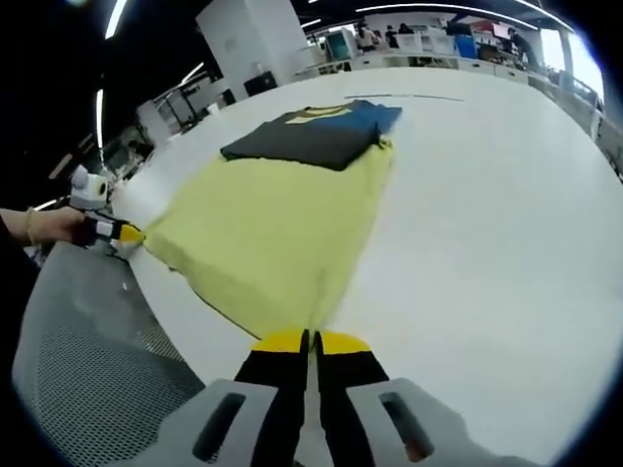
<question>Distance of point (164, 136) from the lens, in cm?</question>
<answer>453.4</answer>
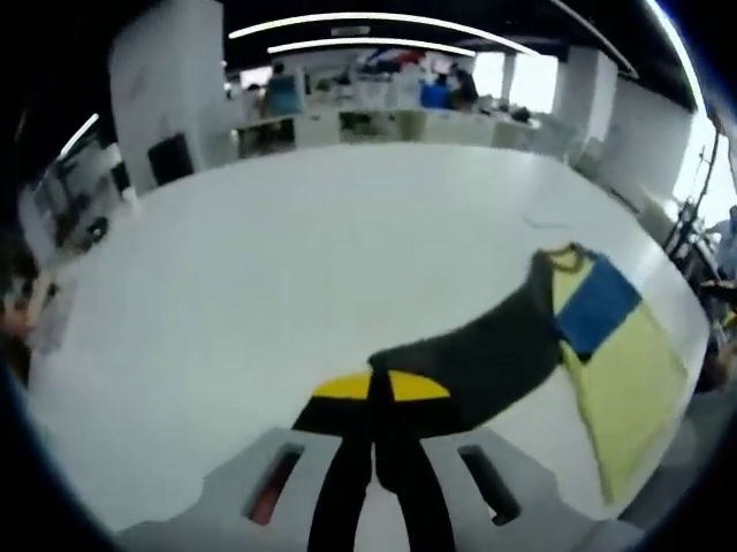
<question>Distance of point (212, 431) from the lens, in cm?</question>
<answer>17.6</answer>
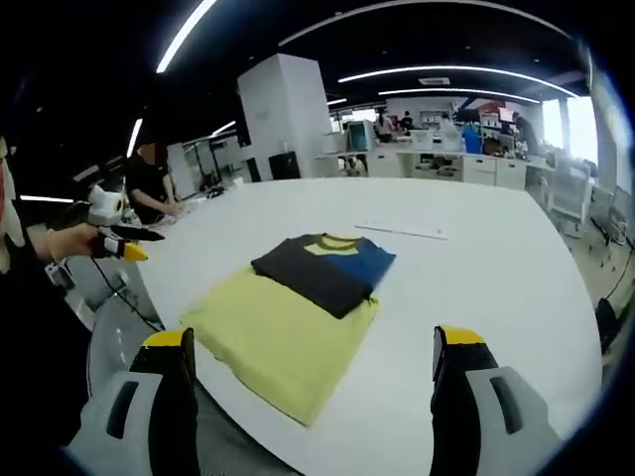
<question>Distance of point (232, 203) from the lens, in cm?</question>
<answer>124.5</answer>
